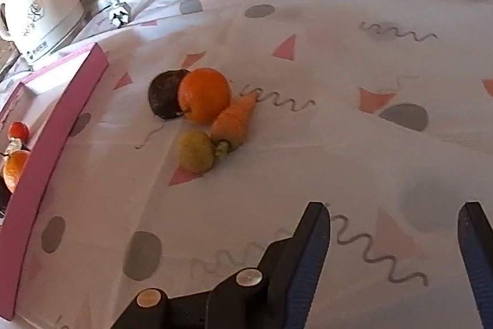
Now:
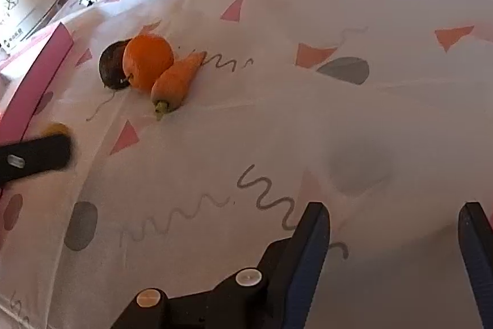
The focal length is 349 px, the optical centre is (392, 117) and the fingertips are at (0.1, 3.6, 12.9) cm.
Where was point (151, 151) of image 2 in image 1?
[217, 186]
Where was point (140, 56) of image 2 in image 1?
[200, 91]
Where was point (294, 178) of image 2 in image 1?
[370, 216]
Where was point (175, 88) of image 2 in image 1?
[236, 125]
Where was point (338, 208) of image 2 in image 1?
[415, 243]
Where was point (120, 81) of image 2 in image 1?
[175, 113]
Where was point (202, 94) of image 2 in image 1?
[264, 132]
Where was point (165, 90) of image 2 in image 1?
[228, 128]
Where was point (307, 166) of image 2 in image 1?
[381, 205]
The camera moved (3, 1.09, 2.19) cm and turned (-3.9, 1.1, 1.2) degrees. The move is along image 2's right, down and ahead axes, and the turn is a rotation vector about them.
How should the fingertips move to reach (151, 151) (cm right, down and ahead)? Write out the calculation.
Same point in image 1: (217, 186)
Lens distortion: too large to triangulate
Depth by eye ~ 16.2 cm
Right of the camera ~ -13.6 cm
Down from the camera ~ 1.9 cm
Offset = (right, down, depth) - fingertips = (-13.6, 1.9, 16.2) - (0.1, 3.6, 12.9) = (-13.7, -1.7, 3.3) cm
Is that point where the fingertips would close? no
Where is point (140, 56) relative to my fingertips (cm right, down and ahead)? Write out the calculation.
Same point in image 1: (200, 91)
Lens distortion: too large to triangulate
Depth by eye ~ 17.8 cm
Right of the camera ~ -16.1 cm
Down from the camera ~ -3.9 cm
Offset = (right, down, depth) - fingertips = (-16.1, -3.9, 17.8) - (0.1, 3.6, 12.9) = (-16.2, -7.5, 4.9) cm
Is that point where the fingertips would close? no
